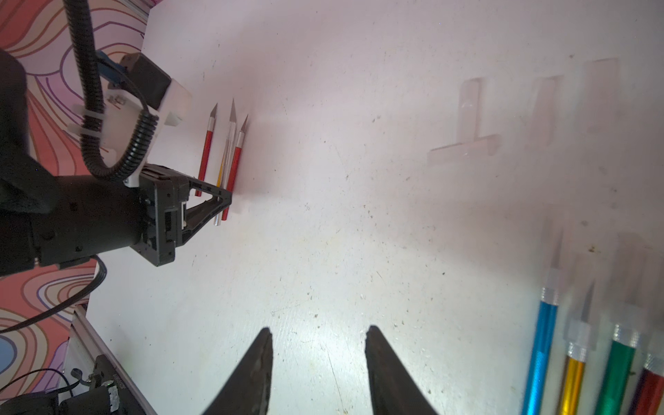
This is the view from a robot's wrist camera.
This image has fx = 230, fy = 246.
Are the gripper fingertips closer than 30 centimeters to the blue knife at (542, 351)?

Yes.

